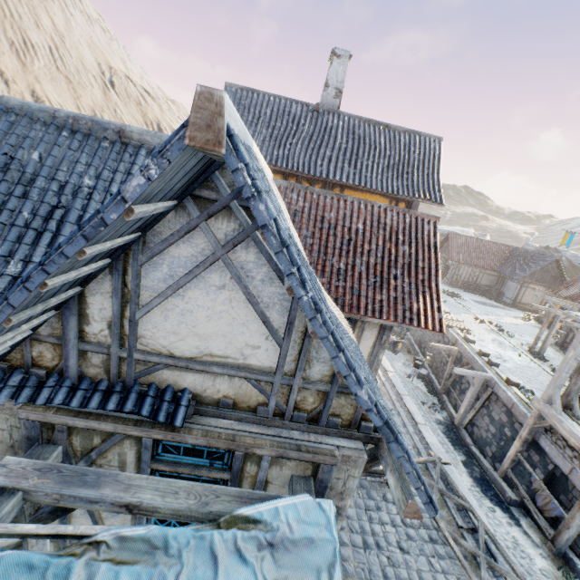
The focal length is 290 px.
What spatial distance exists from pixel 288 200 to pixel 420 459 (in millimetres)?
8174

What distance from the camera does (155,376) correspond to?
323 cm

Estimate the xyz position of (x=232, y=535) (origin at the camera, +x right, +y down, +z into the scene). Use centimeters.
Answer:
(-50, 214, 253)

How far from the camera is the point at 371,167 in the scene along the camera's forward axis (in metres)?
12.5

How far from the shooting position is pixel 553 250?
1781 inches

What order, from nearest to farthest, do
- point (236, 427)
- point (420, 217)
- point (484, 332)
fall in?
point (236, 427) < point (420, 217) < point (484, 332)

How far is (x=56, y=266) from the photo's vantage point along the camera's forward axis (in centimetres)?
196

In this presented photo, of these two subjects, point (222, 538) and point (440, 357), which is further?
point (440, 357)

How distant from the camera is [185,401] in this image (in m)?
3.22

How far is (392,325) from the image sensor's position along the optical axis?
8031mm

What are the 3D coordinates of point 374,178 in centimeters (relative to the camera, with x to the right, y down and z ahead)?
(359, -470, 1228)

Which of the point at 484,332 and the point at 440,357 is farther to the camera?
the point at 484,332

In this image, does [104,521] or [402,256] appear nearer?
[104,521]

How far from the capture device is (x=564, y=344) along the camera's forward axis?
20328 millimetres

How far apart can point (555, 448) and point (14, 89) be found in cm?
6816

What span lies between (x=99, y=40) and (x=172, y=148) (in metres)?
96.1

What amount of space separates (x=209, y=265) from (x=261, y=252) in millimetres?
525

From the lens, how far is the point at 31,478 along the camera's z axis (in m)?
2.66

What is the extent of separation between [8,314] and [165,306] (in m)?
1.16

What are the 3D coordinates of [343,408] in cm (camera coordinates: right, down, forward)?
(64, 139, 342)

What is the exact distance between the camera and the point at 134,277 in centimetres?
283

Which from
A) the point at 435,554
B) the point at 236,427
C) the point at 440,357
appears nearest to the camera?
the point at 236,427

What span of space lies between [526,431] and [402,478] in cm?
1139
